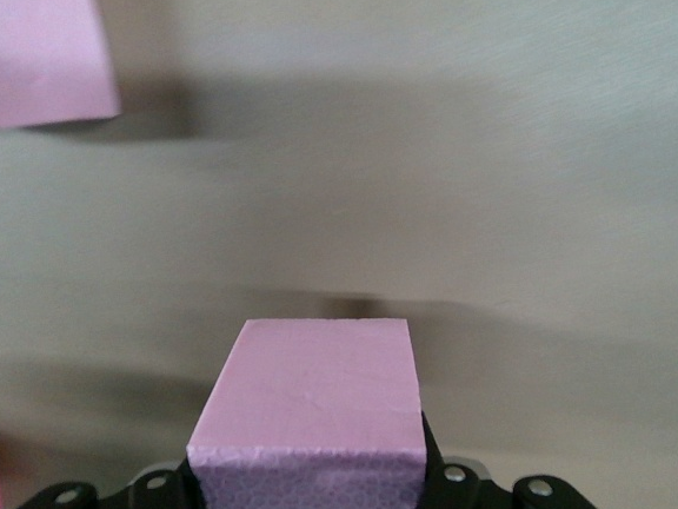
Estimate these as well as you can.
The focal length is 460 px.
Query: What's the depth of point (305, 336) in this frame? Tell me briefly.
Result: From the lens, point (305, 336) is about 15.1cm away.
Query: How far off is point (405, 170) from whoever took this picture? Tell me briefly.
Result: Along the camera's viewing axis, point (405, 170) is 17.0cm out.
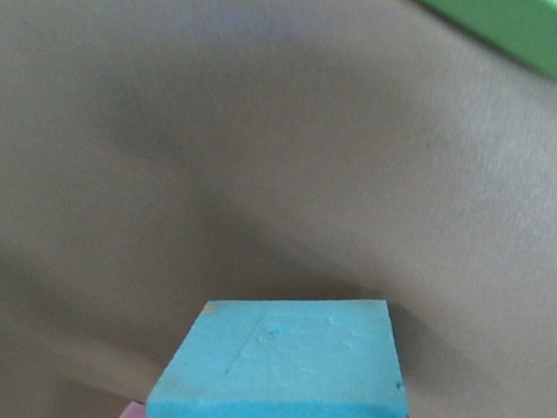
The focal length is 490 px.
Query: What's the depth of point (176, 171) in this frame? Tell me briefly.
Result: From the lens, point (176, 171) is about 17.3cm away.
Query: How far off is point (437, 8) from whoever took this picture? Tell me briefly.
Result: Along the camera's viewing axis, point (437, 8) is 14.3cm out.
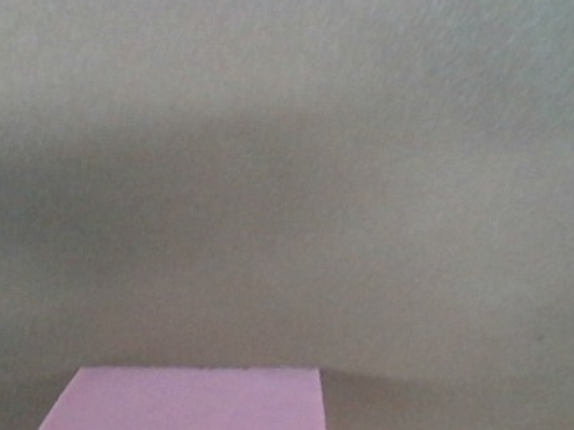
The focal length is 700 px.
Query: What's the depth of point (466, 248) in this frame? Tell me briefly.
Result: From the lens, point (466, 248) is about 15.2cm away.
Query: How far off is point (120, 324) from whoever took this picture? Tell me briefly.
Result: Along the camera's viewing axis, point (120, 324) is 15.9cm out.
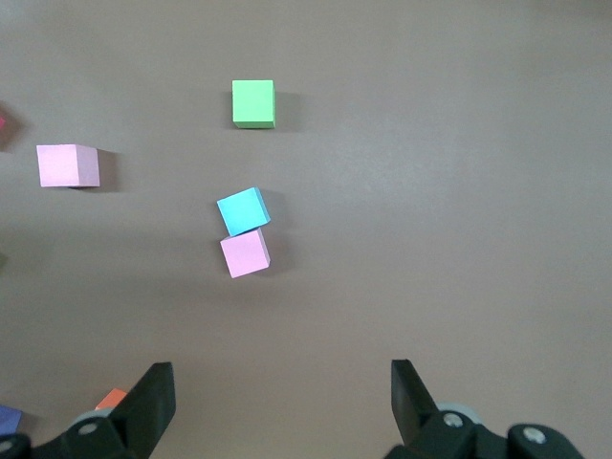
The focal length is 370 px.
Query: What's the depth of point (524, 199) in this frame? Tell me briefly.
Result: From the lens, point (524, 199) is about 61.1cm away.
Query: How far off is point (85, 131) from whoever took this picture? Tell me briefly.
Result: Along the camera's viewing axis, point (85, 131) is 60.7cm out.
